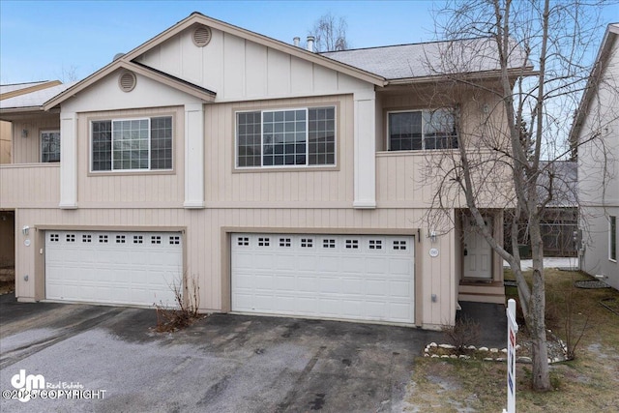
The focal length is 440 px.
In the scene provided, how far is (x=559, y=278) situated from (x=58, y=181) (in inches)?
624

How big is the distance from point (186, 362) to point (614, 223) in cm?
1305

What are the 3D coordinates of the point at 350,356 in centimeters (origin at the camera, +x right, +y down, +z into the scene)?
(71, 258, 752)

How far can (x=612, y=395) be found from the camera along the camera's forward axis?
5.85 metres

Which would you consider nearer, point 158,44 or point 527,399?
point 527,399

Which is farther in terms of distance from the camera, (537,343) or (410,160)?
(410,160)

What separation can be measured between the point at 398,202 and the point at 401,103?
250 cm

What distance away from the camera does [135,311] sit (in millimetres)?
10727

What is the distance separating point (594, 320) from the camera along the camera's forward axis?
9719 mm

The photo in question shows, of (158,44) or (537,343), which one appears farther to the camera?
(158,44)

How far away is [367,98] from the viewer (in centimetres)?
950

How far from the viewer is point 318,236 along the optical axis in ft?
32.9

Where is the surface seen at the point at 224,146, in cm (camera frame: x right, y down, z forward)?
(-201, -143, 1040)

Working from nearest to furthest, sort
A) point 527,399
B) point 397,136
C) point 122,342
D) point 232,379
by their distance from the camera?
point 527,399, point 232,379, point 122,342, point 397,136

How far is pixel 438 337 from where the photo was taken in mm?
8547

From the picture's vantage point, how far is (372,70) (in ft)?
34.1

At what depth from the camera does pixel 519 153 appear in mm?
5809

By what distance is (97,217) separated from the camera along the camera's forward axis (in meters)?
11.3

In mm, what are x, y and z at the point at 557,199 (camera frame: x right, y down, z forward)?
(3374, -92, 5941)

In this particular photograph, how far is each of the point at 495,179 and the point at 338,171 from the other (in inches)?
133

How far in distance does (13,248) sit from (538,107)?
17.6 metres

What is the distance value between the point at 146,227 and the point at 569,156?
917 centimetres

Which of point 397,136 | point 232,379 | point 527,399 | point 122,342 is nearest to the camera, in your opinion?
point 527,399
